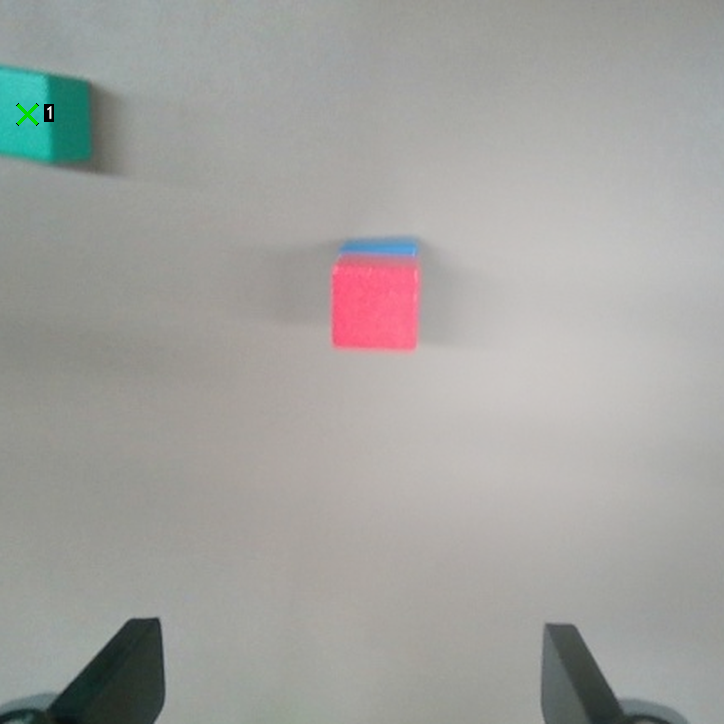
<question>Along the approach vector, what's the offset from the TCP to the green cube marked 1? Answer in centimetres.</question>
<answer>24.0 centimetres</answer>
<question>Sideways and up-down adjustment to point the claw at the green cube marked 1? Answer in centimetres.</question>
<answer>Left 20.7 centimetres, then up 20.4 centimetres</answer>
